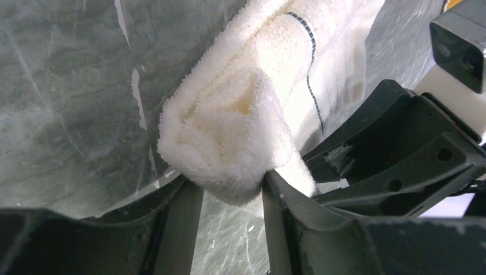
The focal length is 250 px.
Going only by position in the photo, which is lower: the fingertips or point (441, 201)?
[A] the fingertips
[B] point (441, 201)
[B] point (441, 201)
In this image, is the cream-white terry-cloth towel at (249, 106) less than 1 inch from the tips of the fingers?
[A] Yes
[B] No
[B] No
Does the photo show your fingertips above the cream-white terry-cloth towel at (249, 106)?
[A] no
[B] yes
[A] no
